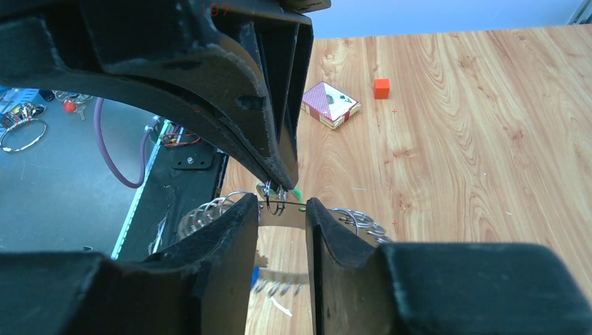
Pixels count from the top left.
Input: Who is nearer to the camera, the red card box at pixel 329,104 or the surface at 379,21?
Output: The red card box at pixel 329,104
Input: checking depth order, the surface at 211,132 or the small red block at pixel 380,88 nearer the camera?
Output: The surface at 211,132
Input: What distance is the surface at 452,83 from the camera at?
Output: Approx. 55.2 centimetres
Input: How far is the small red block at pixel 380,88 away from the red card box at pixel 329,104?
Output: Approx. 9.7 centimetres
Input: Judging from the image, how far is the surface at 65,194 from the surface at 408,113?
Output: Approx. 60.0 centimetres
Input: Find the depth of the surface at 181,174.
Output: Approx. 49.4 centimetres
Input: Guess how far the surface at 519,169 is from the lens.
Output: Approx. 43.7 centimetres
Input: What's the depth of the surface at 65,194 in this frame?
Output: Approx. 49.8 centimetres
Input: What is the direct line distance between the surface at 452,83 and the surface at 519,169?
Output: Approx. 19.9 centimetres
